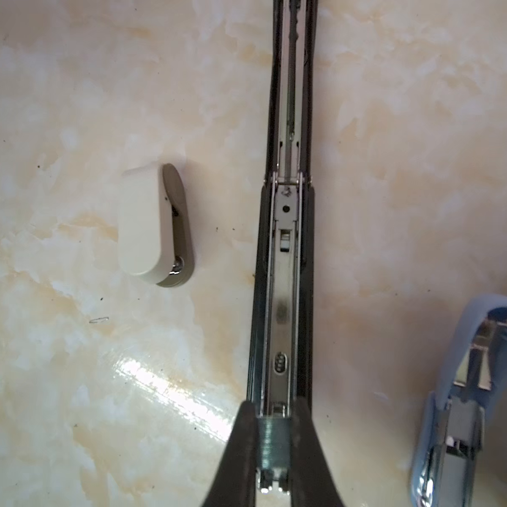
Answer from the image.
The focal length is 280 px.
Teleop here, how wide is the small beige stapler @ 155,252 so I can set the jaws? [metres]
Approx. 0.04 m

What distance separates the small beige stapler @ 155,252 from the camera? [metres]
Approx. 0.14 m

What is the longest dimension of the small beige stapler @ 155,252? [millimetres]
Approx. 60 mm

